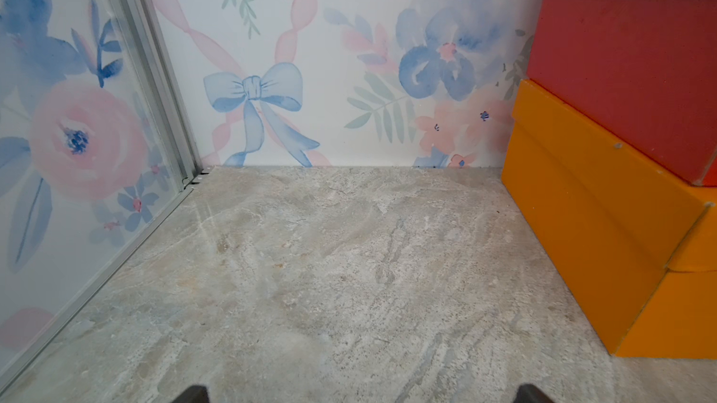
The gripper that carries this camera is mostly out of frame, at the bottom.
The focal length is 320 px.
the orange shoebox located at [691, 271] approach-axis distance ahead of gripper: 3.2 in
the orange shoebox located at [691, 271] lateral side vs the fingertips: Right
